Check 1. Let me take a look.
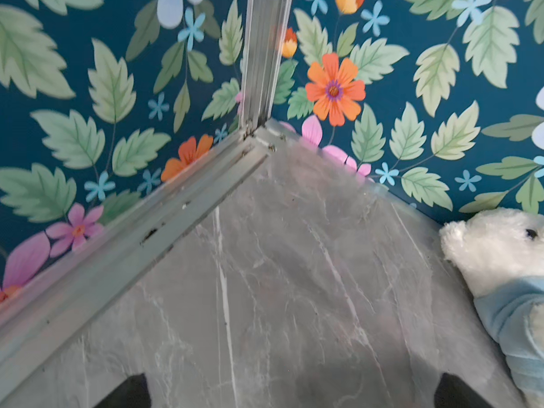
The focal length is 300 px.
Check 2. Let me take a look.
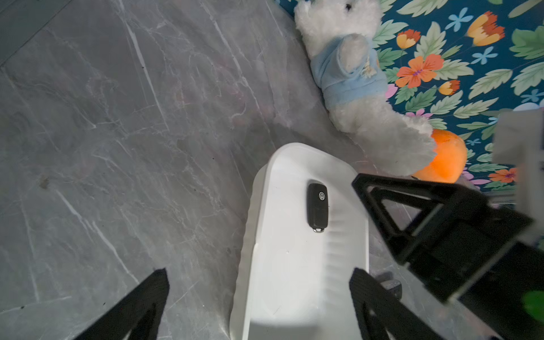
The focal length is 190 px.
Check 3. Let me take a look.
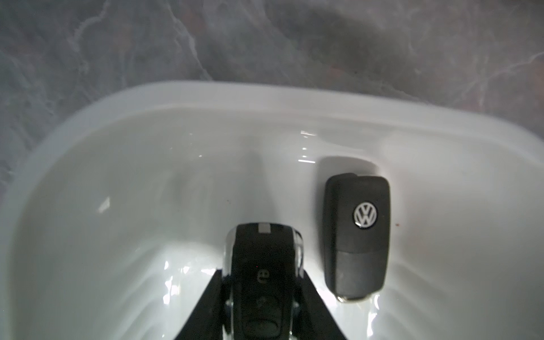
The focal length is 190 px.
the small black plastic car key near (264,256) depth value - 7 centimetres
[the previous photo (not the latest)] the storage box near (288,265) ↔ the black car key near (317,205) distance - 9 centimetres
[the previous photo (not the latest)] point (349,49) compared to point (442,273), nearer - point (442,273)
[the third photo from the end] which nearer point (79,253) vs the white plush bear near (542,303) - the white plush bear near (542,303)
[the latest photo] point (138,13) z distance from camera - 10 centimetres
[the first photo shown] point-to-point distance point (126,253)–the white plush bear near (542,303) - 37 centimetres
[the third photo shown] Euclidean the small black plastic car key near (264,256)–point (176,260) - 7 centimetres
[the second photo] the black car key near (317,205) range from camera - 28 centimetres
